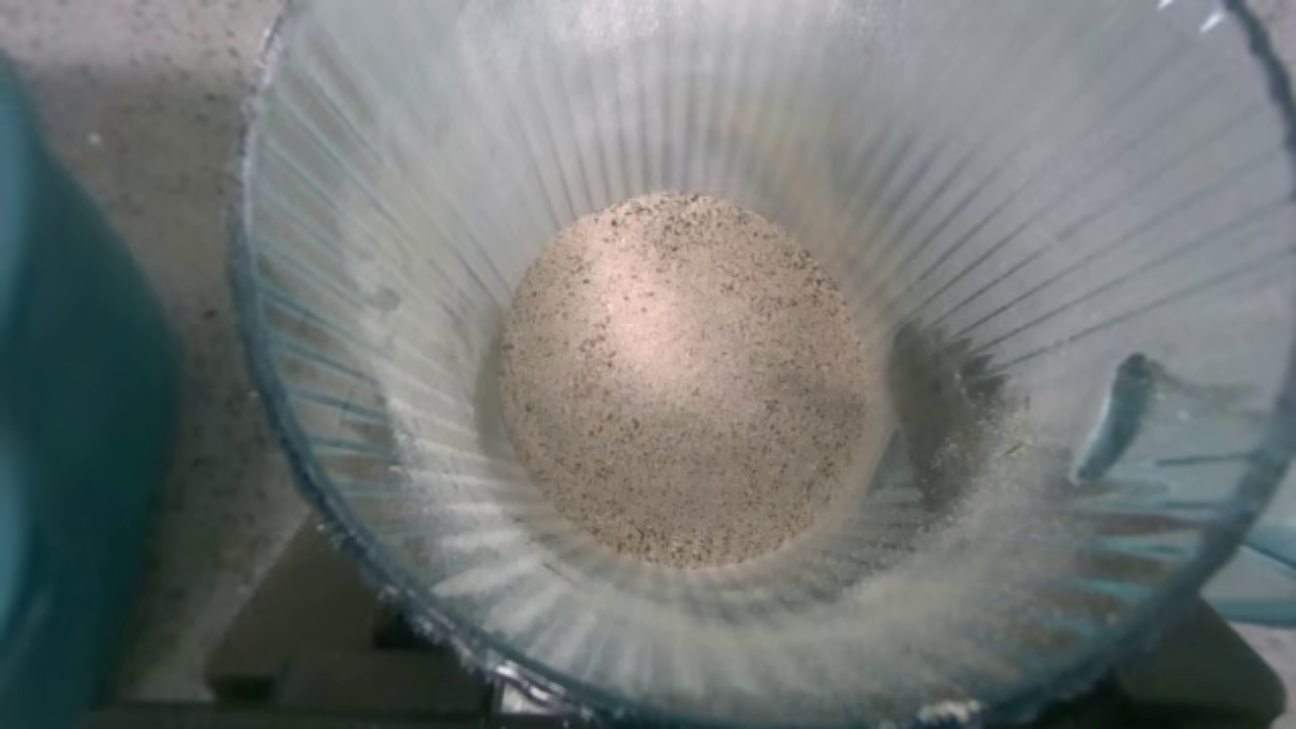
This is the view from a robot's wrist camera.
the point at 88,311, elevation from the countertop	5.5 centimeters
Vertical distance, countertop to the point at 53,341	6.4 centimeters
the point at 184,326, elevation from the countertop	0.0 centimeters
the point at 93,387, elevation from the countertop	4.9 centimeters
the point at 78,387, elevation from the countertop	5.3 centimeters
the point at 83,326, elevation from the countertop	5.6 centimeters
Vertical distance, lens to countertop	17.3 centimeters
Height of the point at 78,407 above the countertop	5.2 centimeters
